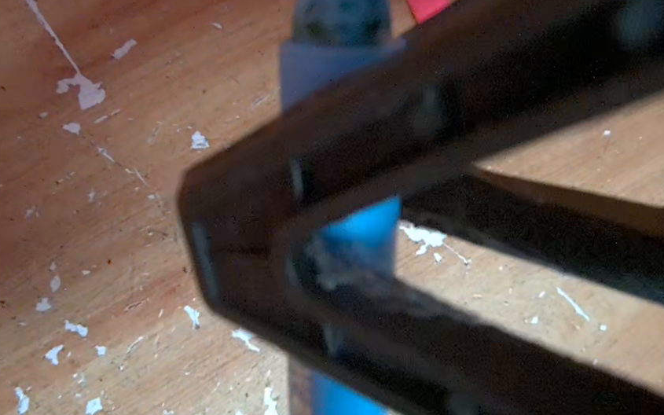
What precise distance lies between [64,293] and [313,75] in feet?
0.567

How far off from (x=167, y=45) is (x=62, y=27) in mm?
39

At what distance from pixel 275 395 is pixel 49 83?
141mm

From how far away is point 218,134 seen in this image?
0.689ft

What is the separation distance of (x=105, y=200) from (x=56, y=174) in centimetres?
2.0

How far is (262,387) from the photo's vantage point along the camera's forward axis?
0.677ft

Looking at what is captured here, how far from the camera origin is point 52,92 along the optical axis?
198 mm

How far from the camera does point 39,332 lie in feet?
0.626

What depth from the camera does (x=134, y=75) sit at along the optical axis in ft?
0.672

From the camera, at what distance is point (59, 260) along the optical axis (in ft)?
0.637

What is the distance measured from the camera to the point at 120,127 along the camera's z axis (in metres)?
0.202

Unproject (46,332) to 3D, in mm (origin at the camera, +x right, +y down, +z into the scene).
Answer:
(-104, 42, 191)

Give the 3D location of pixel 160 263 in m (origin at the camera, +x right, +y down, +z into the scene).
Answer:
(-0.066, 0.020, 0.202)

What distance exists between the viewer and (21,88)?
0.642ft

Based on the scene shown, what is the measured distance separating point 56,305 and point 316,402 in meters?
0.157

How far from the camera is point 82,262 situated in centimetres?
19.6

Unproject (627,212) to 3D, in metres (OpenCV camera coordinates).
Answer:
(0.047, 0.001, 0.085)

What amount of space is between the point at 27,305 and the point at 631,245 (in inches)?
7.60
